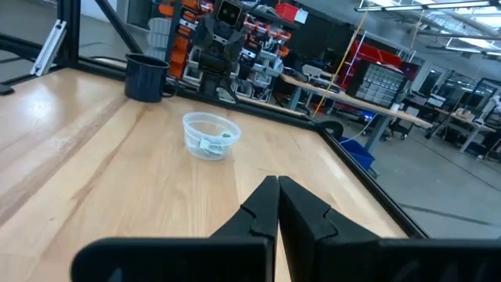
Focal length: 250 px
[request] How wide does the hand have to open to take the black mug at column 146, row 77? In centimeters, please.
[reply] 8
